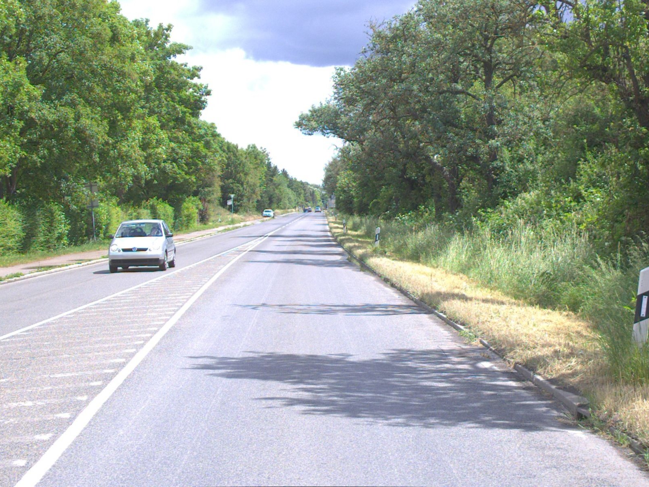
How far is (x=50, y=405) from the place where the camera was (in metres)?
11.2

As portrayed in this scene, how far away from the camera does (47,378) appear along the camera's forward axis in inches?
512

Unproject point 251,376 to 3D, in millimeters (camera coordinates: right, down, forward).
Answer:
(-706, 1266, 13388)

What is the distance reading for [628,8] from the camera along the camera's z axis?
73.8ft

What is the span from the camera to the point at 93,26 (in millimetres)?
57301

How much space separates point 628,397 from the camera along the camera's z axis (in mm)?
10652

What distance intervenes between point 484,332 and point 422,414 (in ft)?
22.0

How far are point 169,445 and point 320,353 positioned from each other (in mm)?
6435

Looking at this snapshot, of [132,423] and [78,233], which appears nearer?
[132,423]

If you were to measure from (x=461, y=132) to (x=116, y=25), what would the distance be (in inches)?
863

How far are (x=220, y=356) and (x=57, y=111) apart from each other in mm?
39503

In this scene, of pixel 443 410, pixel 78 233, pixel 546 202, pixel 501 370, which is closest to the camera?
pixel 443 410

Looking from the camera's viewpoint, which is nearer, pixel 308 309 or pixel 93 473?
pixel 93 473

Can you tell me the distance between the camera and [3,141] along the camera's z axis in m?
45.4

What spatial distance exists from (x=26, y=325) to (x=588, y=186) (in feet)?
48.9

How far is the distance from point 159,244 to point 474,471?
30979 millimetres

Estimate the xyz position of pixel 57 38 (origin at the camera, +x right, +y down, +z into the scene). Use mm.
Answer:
(-10370, -7882, 53784)

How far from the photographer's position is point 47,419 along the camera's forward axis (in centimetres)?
1044

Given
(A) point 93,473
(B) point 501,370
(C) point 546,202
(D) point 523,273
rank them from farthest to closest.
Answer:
1. (C) point 546,202
2. (D) point 523,273
3. (B) point 501,370
4. (A) point 93,473

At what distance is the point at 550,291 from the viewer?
24.0 meters

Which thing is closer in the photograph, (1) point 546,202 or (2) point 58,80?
(1) point 546,202

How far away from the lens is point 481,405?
1154 centimetres

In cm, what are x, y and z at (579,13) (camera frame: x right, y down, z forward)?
(403, -360, 2200)
